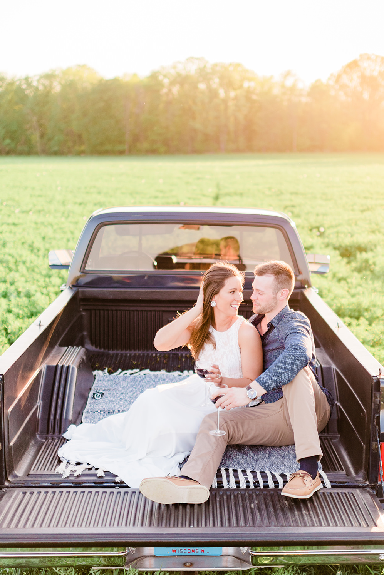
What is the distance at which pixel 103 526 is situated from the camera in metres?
2.47

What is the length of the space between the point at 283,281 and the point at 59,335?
173 cm

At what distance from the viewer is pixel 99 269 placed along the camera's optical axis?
4.96 meters

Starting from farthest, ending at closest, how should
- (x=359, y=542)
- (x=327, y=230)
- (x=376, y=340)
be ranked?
(x=327, y=230), (x=376, y=340), (x=359, y=542)

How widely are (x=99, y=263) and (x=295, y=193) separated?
901 inches

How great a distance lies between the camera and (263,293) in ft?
10.7

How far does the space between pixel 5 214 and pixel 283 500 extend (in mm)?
17817

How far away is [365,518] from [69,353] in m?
2.18

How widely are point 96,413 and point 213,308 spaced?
1.20m

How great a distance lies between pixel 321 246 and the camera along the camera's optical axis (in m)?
13.1

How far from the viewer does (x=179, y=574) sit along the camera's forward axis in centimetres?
321

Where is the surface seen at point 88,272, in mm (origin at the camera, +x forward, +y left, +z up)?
(4854, 894, 128)

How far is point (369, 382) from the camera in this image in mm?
2775

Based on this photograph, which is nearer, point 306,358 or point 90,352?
point 306,358

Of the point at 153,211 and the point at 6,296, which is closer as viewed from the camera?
the point at 153,211

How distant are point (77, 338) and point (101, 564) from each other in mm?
2480

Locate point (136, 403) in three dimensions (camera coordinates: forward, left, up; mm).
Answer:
(3289, 324, -682)

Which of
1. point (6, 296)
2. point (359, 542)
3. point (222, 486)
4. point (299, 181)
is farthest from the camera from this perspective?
point (299, 181)

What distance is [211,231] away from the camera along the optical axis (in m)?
5.06

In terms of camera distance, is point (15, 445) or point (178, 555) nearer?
point (178, 555)

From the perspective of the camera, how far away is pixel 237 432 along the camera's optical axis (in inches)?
123

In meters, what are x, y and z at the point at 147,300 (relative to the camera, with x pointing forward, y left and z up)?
(4.88, 0.38, -0.11)

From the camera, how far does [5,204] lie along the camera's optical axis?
71.0ft
